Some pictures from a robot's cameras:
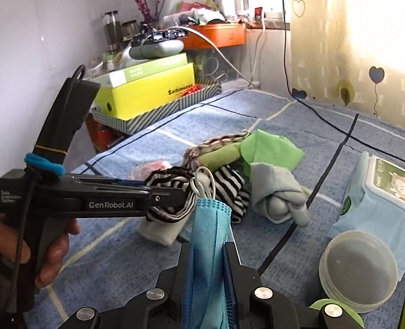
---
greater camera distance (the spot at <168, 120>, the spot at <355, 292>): The spot at <168, 120>
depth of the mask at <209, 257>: 11 centimetres
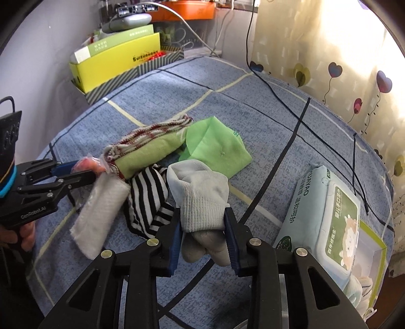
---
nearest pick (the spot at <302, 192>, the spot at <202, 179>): The spot at <202, 179>
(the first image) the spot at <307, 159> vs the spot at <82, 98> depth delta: 20 centimetres
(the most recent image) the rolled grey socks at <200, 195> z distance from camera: 11 centimetres
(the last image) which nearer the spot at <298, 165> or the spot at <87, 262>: The spot at <87, 262>
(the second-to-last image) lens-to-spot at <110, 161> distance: 38 centimetres
